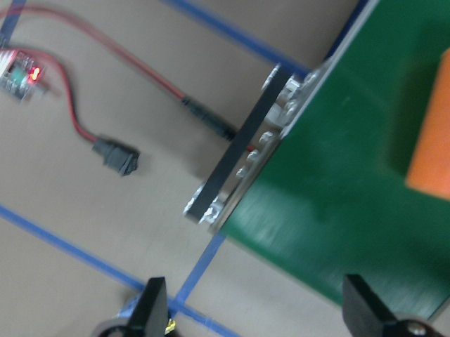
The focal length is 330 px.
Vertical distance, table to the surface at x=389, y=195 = 7.1 cm.
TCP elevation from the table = 12.7 cm.
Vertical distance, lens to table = 27.5 cm.
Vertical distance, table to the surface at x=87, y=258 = 0.0 cm.
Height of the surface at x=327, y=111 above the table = 7.1 cm.
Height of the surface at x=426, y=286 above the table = 7.3 cm.
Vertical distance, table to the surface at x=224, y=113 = 0.0 cm.
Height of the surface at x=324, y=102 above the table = 7.1 cm.
